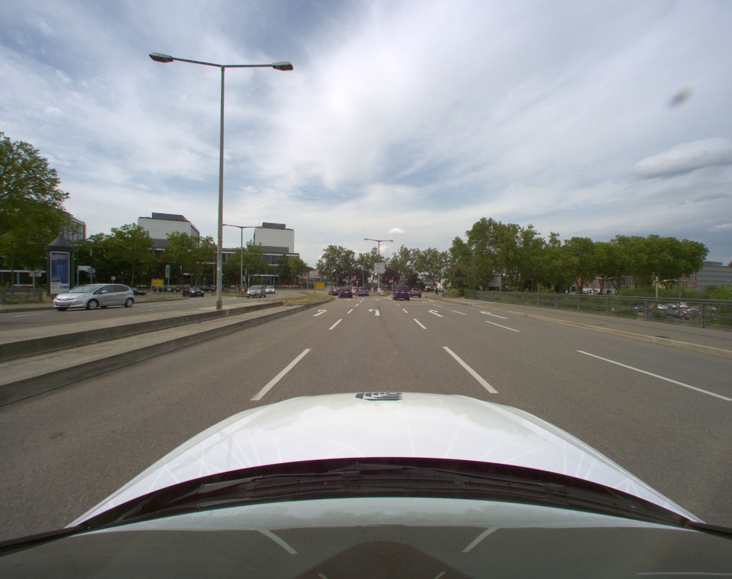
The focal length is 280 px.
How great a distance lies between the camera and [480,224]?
7564 cm

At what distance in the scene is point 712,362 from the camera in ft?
18.9

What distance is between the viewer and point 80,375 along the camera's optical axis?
479cm

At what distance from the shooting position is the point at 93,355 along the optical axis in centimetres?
539

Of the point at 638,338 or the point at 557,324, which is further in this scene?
the point at 557,324

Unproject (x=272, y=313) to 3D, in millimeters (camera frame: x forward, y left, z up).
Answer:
(13317, 4309, -1086)

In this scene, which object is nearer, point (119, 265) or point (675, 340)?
point (675, 340)

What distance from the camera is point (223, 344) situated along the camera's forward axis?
7.46 metres

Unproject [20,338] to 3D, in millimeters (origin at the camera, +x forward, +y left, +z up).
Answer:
(5525, 6419, -895)

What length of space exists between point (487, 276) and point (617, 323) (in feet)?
228

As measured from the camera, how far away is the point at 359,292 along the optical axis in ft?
153

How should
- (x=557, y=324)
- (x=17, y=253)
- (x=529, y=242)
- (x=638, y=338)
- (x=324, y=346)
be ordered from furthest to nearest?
(x=529, y=242) → (x=17, y=253) → (x=557, y=324) → (x=638, y=338) → (x=324, y=346)

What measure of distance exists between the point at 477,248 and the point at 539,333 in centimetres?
7062

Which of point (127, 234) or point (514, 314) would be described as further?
point (127, 234)

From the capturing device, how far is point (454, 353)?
6.25m

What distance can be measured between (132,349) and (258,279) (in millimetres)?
75255

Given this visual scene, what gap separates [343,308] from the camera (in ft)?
62.1

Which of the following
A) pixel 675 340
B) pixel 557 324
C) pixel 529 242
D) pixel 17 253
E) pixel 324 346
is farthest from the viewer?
pixel 529 242

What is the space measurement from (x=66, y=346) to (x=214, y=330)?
3097mm

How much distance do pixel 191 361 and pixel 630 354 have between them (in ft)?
31.5

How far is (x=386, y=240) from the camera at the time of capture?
52.6 m

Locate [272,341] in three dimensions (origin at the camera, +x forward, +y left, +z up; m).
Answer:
(7.79, 2.50, -1.38)

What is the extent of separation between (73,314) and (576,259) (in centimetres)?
9675
